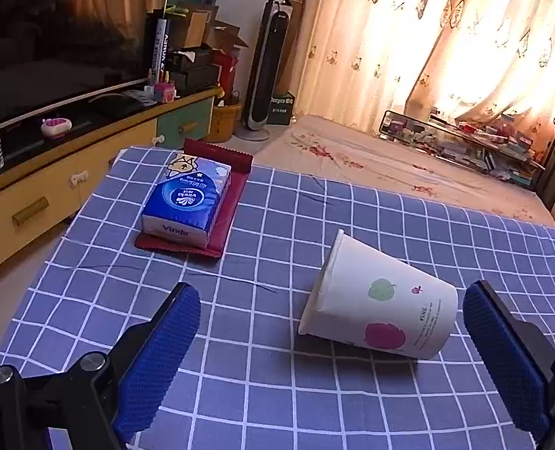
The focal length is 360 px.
<question>Report the depth value at the white paper cup. Use a full sentence.</question>
<answer>The white paper cup lies at roughly 18.6 cm from the camera.</answer>
<question>Locate a blue tissue pack and estimate the distance from the camera (cm).</question>
<answer>(189, 203), 26.3 cm</answer>
<question>I'm trying to figure out if the blue checked tablecloth at (308, 438) or pixel (80, 173) is closer to the camera. Which? Use a full sentence.</question>
<answer>Of the blue checked tablecloth at (308, 438) and pixel (80, 173), the one in front from the camera's view is the blue checked tablecloth at (308, 438).</answer>
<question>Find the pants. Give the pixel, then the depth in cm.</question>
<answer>I can't tell, because I don't see any pants.</answer>
